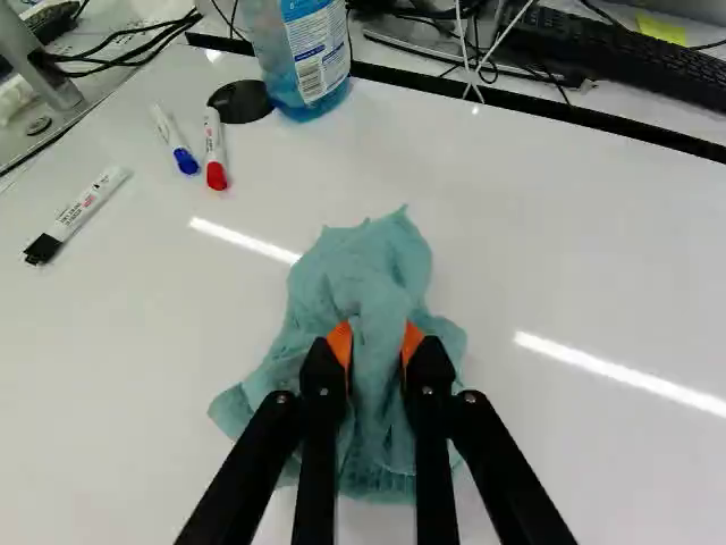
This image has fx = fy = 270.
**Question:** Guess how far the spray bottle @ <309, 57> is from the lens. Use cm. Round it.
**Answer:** 27

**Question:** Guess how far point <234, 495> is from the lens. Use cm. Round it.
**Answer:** 9

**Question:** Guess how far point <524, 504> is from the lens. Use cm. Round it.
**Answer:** 8

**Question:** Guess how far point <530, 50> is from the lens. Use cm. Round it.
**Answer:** 35

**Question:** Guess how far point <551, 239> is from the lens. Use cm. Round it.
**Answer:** 25

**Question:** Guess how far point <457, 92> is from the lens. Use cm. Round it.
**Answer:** 36

